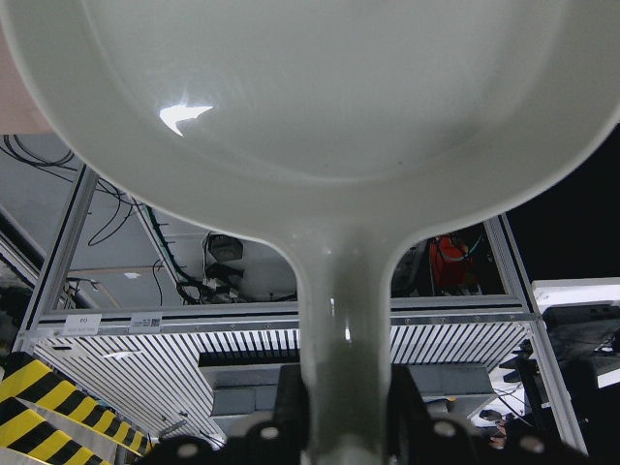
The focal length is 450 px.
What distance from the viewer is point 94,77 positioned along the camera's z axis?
0.171 metres

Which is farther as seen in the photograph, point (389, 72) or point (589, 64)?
point (389, 72)

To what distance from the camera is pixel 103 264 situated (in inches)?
83.19

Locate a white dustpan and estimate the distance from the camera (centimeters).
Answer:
(320,117), 20.6 centimeters

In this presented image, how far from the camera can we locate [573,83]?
6.75 inches

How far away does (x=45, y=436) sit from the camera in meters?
1.087

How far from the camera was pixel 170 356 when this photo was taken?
1.126m

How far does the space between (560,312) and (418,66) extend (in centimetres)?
112.7

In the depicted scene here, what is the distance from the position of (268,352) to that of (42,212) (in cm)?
131.2

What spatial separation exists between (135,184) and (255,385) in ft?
3.850

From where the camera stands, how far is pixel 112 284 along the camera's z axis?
227.6cm

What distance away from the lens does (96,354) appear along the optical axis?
109.2cm

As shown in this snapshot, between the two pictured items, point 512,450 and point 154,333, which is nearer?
point 512,450

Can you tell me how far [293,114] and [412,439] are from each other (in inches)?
5.68

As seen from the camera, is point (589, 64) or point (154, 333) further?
point (154, 333)

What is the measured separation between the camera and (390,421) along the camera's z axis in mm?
134

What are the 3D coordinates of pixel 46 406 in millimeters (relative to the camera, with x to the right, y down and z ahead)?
(-649, 425, 1094)

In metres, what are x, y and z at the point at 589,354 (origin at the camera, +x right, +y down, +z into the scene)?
(0.813, 0.356, 1.315)
